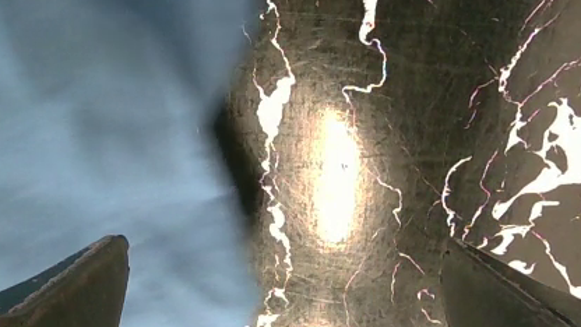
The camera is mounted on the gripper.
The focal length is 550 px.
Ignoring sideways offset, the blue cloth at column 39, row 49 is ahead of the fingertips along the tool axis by 4.4 inches.
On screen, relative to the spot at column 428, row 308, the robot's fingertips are higher.
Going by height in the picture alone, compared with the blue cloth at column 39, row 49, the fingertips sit lower.
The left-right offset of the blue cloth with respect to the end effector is 4.1 inches to the left.
